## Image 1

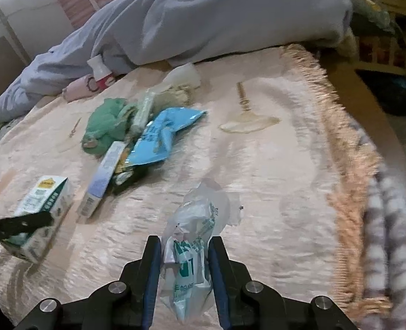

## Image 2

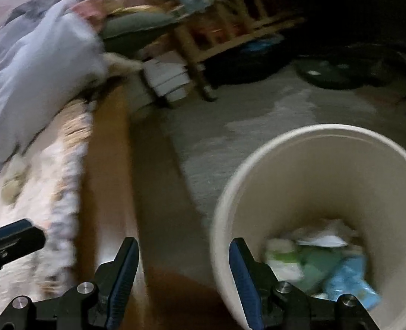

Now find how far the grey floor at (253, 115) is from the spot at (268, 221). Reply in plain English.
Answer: roughly 62.5 cm
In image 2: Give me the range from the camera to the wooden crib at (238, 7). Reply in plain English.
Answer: 78.7 cm from the camera.
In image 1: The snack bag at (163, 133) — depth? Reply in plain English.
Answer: It's about 25.0 cm away.
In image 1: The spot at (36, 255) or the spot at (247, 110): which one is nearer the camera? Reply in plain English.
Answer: Should be the spot at (36, 255).
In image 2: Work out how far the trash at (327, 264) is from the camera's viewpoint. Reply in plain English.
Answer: Somewhere near 30.4 cm.
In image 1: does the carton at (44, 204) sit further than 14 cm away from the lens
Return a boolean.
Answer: True
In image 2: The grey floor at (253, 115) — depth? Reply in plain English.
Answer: Close to 88.9 cm.
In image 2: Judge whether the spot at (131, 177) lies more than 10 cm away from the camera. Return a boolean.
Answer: True
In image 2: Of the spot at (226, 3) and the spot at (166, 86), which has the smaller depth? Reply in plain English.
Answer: The spot at (226, 3), it seems.
